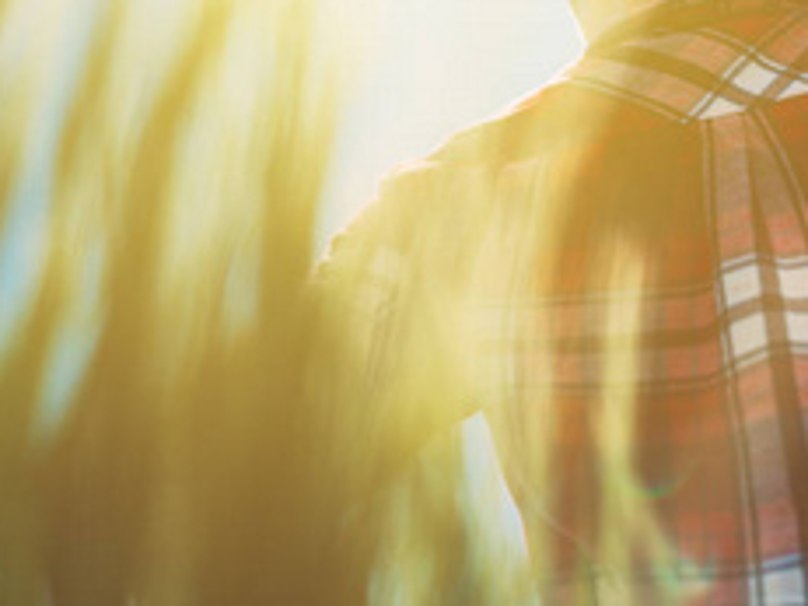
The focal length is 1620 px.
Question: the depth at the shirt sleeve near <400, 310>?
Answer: The depth is 99.8 centimetres.

